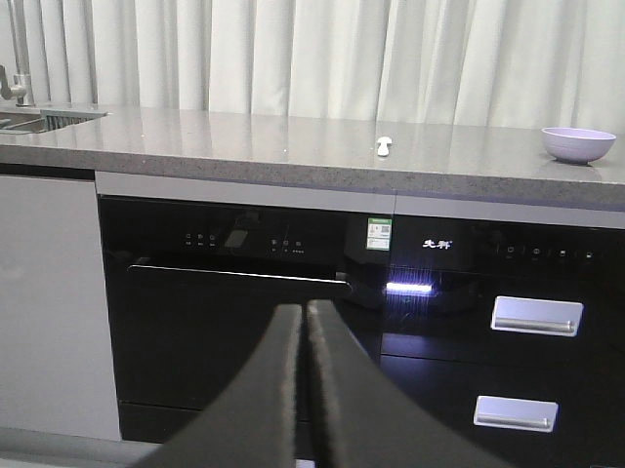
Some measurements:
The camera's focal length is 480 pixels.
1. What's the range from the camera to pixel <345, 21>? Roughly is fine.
About 1.42 m
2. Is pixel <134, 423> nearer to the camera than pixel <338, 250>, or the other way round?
Pixel <338, 250>
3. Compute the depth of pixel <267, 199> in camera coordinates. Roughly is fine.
About 0.94 m
